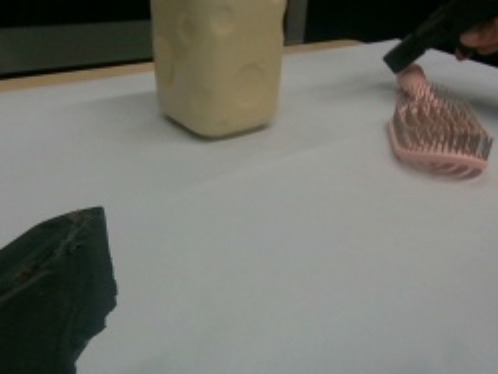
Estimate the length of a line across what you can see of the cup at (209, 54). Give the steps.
Physical size: about 9.8 cm
Opposite edges: (153, 54), (282, 54)
Size in the image = 282 - 153 = 129 px
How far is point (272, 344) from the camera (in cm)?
18.3
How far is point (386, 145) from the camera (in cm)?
36.5
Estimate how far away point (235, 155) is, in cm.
32.5
